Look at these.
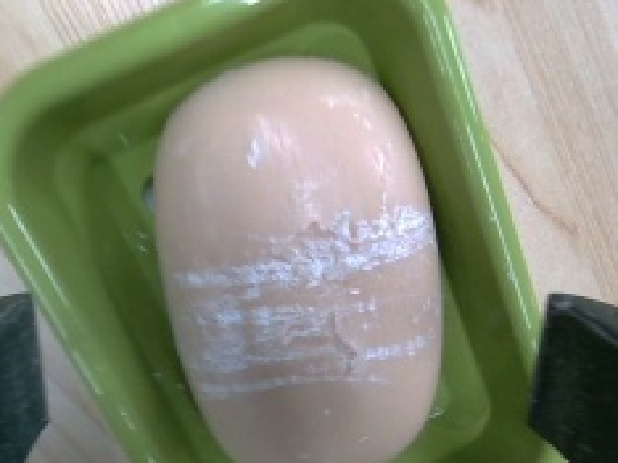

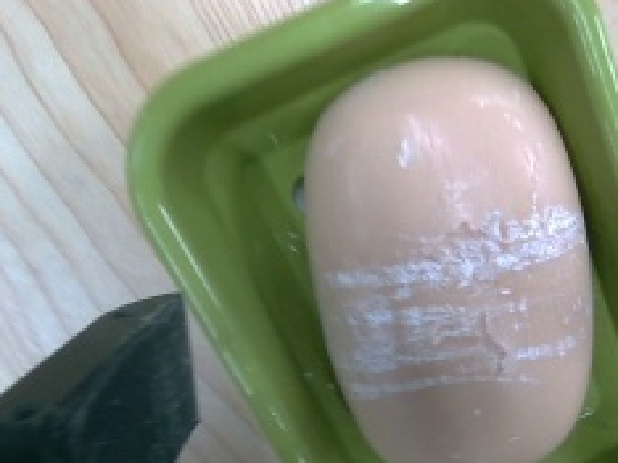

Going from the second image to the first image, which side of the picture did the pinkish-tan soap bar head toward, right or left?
Left.
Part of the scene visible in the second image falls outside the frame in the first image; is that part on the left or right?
Left.
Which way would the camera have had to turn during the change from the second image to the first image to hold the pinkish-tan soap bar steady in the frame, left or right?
Left.
